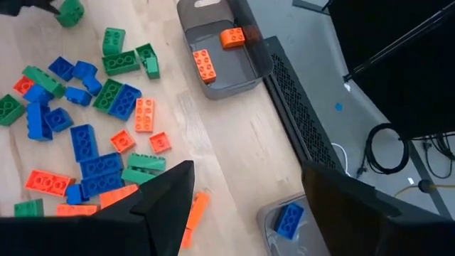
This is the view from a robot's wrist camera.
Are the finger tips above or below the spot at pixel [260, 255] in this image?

above

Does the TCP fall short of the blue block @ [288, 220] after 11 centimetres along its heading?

yep

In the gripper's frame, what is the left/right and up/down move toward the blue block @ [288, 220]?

9.8 centimetres to the right, 24.6 centimetres down

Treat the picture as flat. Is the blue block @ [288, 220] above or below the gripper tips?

below

